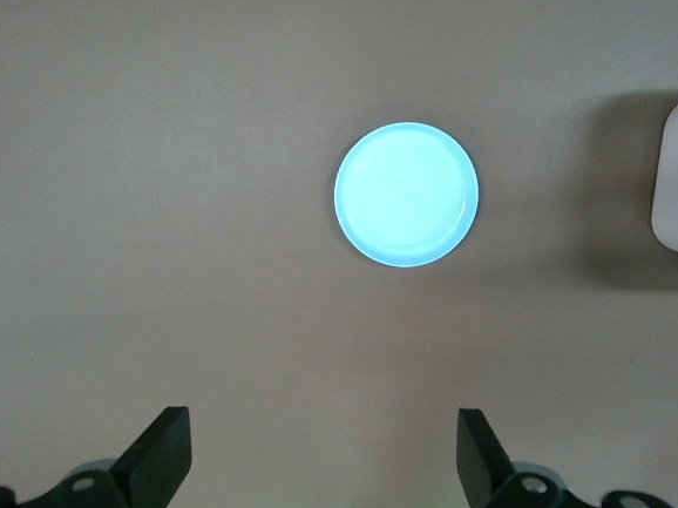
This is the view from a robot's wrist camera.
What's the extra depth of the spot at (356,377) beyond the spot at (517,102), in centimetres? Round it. by 9cm
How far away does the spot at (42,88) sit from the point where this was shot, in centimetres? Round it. I'd say 62cm.
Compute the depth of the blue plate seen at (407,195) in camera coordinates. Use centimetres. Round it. Maybe 60cm.
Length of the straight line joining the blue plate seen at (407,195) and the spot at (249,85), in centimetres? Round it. Somewhere around 25cm.
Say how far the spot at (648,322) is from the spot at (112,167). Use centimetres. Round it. The distance is about 77cm.
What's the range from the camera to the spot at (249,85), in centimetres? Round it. It's roughly 60cm from the lens.
